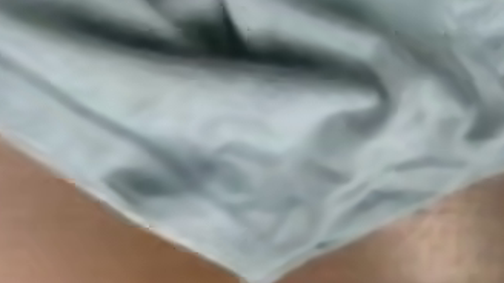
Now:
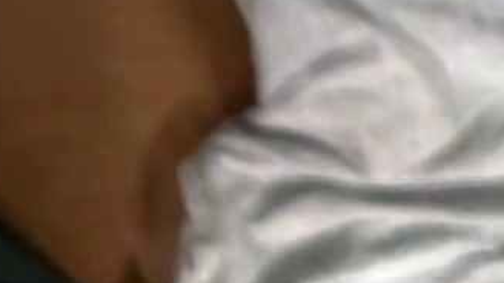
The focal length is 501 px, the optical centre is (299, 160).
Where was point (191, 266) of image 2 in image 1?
out of view
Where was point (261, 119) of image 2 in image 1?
out of view
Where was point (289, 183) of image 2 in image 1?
out of view
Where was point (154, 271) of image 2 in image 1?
out of view
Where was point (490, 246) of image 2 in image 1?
out of view
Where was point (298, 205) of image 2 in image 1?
out of view
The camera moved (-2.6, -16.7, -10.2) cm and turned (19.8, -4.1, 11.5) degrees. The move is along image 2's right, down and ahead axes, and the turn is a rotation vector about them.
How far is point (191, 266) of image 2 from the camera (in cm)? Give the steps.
In image 1: out of view, so can't triangulate
Depth ≈ 23.5 cm
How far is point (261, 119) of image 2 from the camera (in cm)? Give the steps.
In image 1: out of view, so can't triangulate
Depth ≈ 23.2 cm
